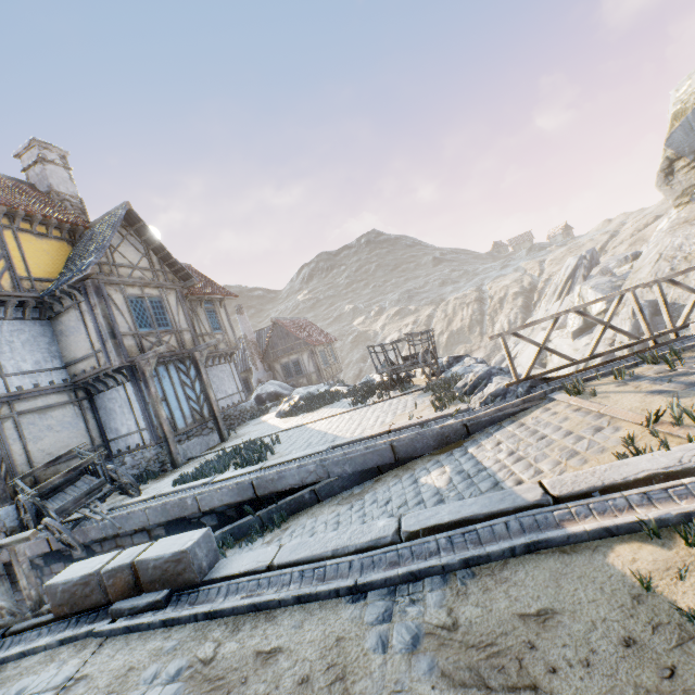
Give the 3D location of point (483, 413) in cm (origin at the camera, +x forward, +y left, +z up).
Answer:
(631, -247, -119)

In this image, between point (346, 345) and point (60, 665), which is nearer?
point (60, 665)

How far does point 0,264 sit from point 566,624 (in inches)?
610

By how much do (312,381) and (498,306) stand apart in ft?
123

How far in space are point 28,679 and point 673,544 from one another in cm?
575

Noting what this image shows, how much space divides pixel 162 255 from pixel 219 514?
1132cm

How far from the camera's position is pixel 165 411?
12.9 metres

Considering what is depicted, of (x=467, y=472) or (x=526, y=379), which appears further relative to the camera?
(x=526, y=379)

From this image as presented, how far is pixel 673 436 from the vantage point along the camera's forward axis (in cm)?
365

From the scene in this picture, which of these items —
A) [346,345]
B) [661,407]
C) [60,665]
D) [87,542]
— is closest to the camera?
[60,665]

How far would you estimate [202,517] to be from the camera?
8.03m

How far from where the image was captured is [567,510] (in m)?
3.01

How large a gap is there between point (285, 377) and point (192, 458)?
1497 cm

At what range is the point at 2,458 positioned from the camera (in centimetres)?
990

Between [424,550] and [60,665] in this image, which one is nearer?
[424,550]

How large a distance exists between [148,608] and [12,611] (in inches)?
82.4

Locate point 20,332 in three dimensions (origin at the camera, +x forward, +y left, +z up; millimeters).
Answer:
(11227, 10578, 474)

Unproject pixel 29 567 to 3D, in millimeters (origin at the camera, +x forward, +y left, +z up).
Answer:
(4363, 3988, -2761)

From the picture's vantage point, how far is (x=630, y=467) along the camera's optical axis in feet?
10.4

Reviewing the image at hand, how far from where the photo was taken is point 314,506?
23.3ft

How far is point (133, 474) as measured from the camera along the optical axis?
11.9 m

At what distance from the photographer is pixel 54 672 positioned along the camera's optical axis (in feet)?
10.9

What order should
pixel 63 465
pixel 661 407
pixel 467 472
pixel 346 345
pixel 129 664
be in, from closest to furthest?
pixel 129 664 → pixel 661 407 → pixel 467 472 → pixel 63 465 → pixel 346 345
